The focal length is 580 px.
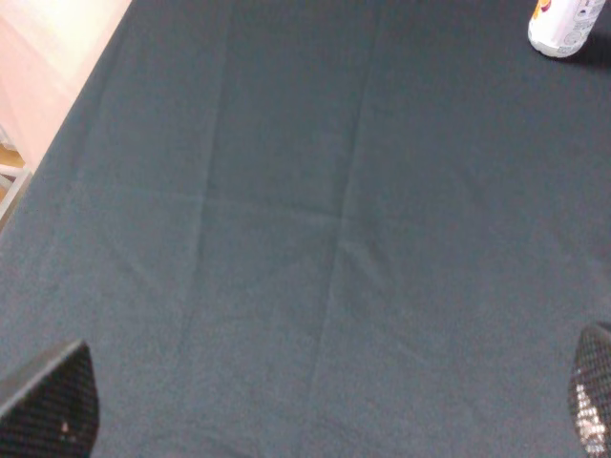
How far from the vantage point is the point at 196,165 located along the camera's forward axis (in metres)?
0.447

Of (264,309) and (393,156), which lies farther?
(393,156)

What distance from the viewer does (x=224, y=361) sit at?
36.4 cm

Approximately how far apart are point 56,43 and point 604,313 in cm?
71.9

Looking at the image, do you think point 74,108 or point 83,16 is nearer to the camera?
point 74,108

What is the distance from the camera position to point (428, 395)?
0.356 m

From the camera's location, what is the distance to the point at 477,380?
0.361m

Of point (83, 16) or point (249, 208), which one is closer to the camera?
point (249, 208)

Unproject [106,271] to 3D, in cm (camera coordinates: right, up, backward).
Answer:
(-13.5, -3.1, -39.6)

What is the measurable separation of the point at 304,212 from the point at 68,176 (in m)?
0.179

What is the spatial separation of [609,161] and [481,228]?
0.417ft

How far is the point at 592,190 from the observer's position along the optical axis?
442mm

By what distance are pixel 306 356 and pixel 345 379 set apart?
28mm

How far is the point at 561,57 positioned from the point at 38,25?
62.8 cm

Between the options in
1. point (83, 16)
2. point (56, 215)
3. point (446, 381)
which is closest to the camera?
point (446, 381)

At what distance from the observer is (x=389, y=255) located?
408 mm

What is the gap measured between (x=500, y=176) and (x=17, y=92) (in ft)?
2.476

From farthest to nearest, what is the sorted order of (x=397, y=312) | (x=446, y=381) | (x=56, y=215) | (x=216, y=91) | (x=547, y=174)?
(x=216, y=91), (x=547, y=174), (x=56, y=215), (x=397, y=312), (x=446, y=381)

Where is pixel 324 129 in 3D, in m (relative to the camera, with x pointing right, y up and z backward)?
(0.016, 0.078, -0.469)

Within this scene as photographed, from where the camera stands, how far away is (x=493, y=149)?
0.461 meters

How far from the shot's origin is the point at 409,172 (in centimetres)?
44.7

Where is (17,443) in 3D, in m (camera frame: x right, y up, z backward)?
(-0.042, -0.032, -0.086)

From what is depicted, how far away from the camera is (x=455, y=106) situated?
48.6cm
